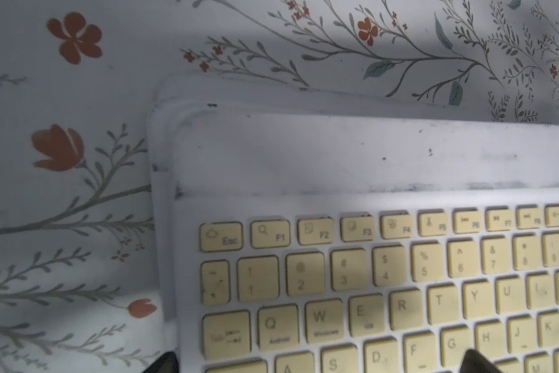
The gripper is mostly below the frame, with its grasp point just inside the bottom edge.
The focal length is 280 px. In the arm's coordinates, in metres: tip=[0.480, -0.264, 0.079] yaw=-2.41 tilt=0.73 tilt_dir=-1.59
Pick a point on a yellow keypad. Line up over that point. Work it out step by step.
Yellow keypad: pixel (418, 293)
Spot straight below the gripper: (303, 352)
Error right in the picture ≈ 0.044 m
Error up in the picture ≈ 0.018 m
Picture right, in the arm's axes = (cos(yaw), sin(yaw)) = (cos(-2.41), sin(-2.41)) = (-0.744, -0.668)
Picture up, in the arm's axes = (-sin(yaw), cos(yaw)) = (0.668, -0.744)
Move = error right · picture right + error up · picture up = 0.044 · (-0.744, -0.668) + 0.018 · (0.668, -0.744) = (-0.021, -0.043) m
Target = tip + move = (0.480, -0.264) + (-0.021, -0.043) = (0.459, -0.307) m
Length of the move = √((-0.021)² + (-0.043)²) = 0.048 m
Lined up to begin with (within 0.02 m)? 0.048 ≥ 0.02, so no
